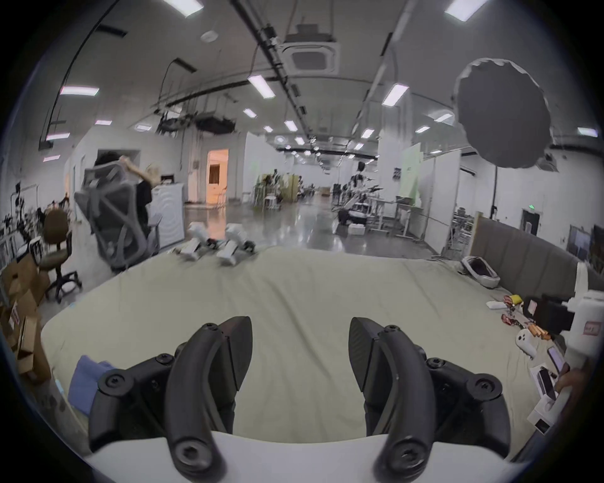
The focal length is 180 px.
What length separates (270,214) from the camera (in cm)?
498.2

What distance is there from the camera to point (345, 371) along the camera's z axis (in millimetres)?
307

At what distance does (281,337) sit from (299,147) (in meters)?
7.67

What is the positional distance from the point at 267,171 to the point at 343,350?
766.9cm

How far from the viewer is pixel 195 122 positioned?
479.3 centimetres

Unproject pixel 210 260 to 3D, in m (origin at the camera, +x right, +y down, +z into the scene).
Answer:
(-0.436, 0.088, 0.776)

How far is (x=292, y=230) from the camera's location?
140.22 inches

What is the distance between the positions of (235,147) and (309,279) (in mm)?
7303

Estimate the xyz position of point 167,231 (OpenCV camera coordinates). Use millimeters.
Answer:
(-1834, -148, 1992)

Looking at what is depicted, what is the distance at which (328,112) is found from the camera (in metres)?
6.19

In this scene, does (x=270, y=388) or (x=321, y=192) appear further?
(x=321, y=192)

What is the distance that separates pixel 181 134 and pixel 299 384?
8.58 meters

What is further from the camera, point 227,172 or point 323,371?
point 227,172

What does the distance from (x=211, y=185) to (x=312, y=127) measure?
500.8 cm

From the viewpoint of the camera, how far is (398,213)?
4593 millimetres

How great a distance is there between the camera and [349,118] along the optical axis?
245.54 inches

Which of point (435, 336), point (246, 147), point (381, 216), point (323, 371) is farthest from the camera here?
point (246, 147)

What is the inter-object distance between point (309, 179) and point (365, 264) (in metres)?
6.54

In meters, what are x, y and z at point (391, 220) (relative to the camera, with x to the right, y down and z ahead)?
(2.707, -0.655, 4.977)

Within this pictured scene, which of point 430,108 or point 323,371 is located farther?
point 430,108

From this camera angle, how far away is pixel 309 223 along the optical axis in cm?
425.9

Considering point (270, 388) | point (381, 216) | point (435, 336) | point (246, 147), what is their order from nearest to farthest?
point (270, 388) < point (435, 336) < point (381, 216) < point (246, 147)

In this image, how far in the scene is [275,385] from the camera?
0.27 m
